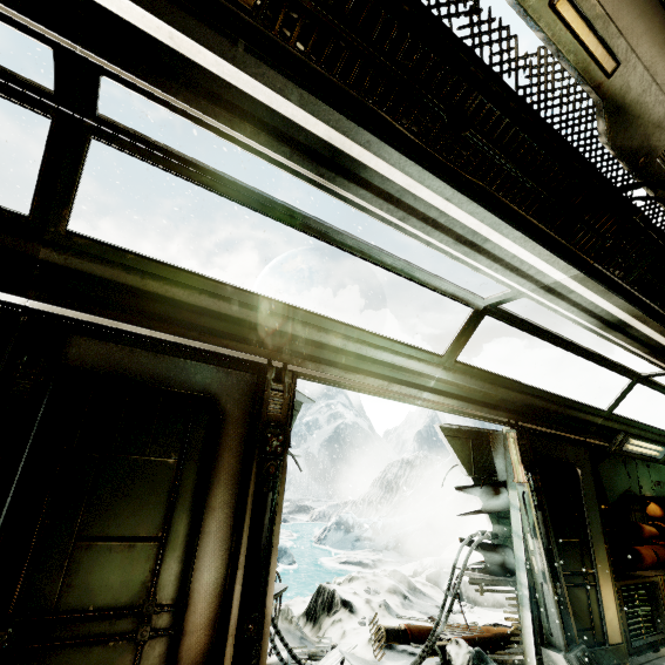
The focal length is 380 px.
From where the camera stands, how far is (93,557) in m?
2.33

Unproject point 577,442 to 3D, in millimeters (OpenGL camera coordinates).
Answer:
(3672, -1638, -5820)

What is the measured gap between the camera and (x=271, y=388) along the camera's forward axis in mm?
3110

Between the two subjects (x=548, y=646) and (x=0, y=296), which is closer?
(x=0, y=296)

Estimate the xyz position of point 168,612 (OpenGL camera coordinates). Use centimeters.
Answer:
(-107, -181, -249)

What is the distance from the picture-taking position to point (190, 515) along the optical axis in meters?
2.69

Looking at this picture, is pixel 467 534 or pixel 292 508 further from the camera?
pixel 292 508

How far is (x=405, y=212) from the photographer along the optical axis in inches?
101

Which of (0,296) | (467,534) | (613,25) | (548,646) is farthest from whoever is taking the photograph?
(467,534)

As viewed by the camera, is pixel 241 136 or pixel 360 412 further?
pixel 360 412

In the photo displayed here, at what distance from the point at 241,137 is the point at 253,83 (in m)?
0.35

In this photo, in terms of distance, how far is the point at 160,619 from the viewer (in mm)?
2455

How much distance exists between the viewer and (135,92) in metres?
1.83

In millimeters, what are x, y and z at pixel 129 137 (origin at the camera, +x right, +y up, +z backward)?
(-1186, 1140, -2111)

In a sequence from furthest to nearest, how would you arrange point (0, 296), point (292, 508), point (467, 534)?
1. point (292, 508)
2. point (467, 534)
3. point (0, 296)

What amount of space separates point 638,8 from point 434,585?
10403 mm

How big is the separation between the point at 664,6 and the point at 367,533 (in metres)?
19.5

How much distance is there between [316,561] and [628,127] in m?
16.5

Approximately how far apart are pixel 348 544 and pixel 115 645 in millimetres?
17165

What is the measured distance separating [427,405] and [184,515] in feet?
8.84

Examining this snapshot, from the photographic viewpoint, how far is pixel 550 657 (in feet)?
14.0

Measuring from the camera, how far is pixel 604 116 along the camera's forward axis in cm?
230

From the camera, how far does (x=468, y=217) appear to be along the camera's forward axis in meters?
2.57
